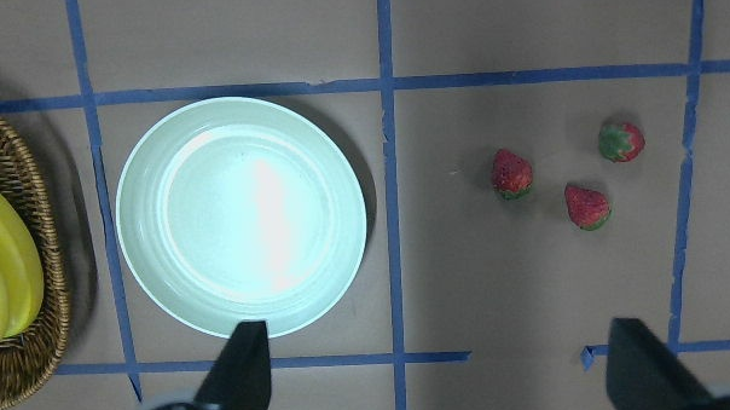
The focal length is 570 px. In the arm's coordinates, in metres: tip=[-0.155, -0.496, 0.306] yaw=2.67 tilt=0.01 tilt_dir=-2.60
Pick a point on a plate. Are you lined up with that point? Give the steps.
Plate: pixel (242, 213)
Where the gripper would land: (417, 173)
Error right in the picture ≈ -0.142 m
Error up in the picture ≈ -0.029 m
Picture right, in the arm's axes = (cos(yaw), sin(yaw)) = (cos(2.67), sin(2.67)) = (-0.891, 0.454)
Picture up, in the arm's axes = (-sin(yaw), cos(yaw)) = (-0.454, -0.891)
Move = error right × picture right + error up × picture up = -0.142 × (-0.891, 0.454) + (-0.029) × (-0.454, -0.891) = (0.140, -0.039) m
Target = tip + move = (-0.155, -0.496) + (0.140, -0.039) = (-0.015, -0.535) m
Length of the move = √(0.140² + (-0.039)²) = 0.145 m
Lined up (within 0.02 m)? 0.145 ≥ 0.02, so no
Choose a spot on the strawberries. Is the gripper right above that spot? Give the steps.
Strawberries: pixel (587, 206)
Where the gripper would land: (417, 173)
Error right in the picture ≈ 0.131 m
Error up in the picture ≈ -0.024 m
Picture right, in the arm's axes = (cos(yaw), sin(yaw)) = (cos(2.67), sin(2.67)) = (-0.891, 0.454)
Picture up, in the arm's axes = (-sin(yaw), cos(yaw)) = (-0.454, -0.891)
Move = error right × picture right + error up × picture up = 0.131 × (-0.891, 0.454) + (-0.024) × (-0.454, -0.891) = (-0.106, 0.081) m
Target = tip + move = (-0.155, -0.496) + (-0.106, 0.081) = (-0.261, -0.415) m
Length of the move = √((-0.106)² + 0.081²) = 0.133 m
Lined up (within 0.02 m)? 0.133 ≥ 0.02, so no
